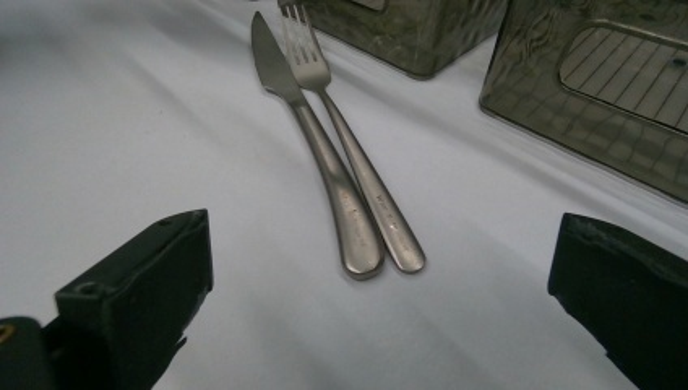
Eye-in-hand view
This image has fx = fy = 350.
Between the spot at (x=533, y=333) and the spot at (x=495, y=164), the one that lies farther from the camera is the spot at (x=495, y=164).
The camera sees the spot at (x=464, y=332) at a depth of 12 cm.
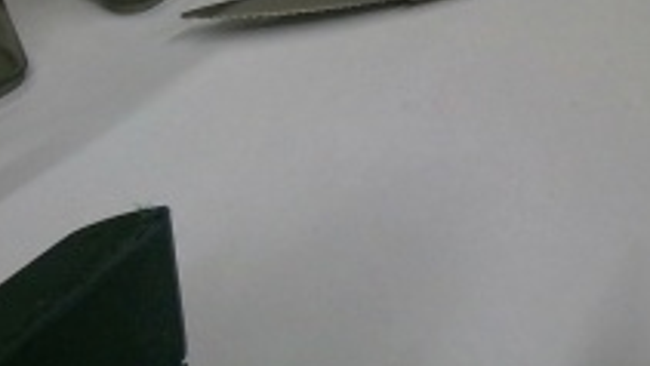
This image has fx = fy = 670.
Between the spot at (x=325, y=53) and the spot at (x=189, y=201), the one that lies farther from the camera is the spot at (x=325, y=53).
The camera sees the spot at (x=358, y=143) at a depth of 19 cm.
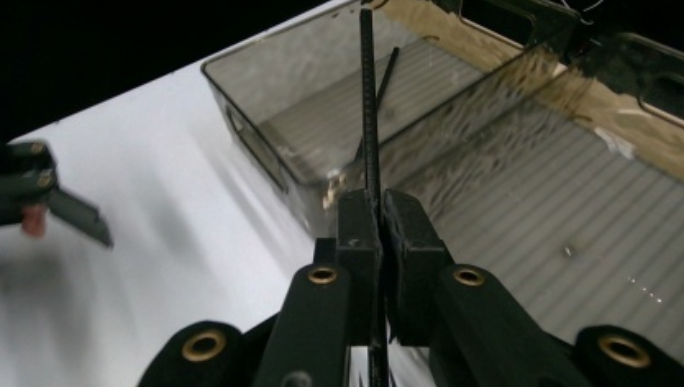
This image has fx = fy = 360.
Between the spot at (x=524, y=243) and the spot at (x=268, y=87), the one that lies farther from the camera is the spot at (x=268, y=87).
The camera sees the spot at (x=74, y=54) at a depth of 40 cm.
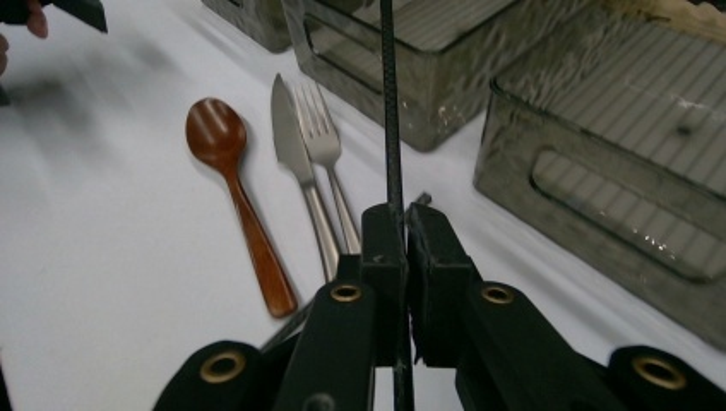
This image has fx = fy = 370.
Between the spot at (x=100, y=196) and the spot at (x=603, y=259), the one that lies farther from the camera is the spot at (x=100, y=196).
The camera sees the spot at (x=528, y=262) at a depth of 20 cm.
